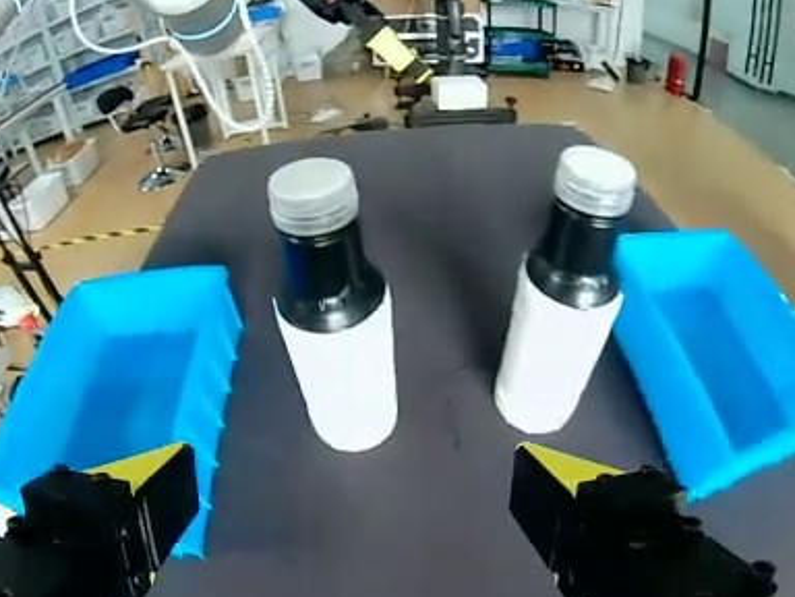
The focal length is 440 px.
- what sideways direction should the bottle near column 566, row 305 move in to be centred in the image horizontally?
= left
- In the image, to move the bottle to the grey cap near column 311, row 191, is the direction down or up?
= up
- What horizontal direction, left or right, takes the grey cap near column 311, row 191 to the bottle in this picture?
= right
- Quick check: is the grey cap near column 311, row 191 less than 2 inches wide? Reply YES or NO.
= YES
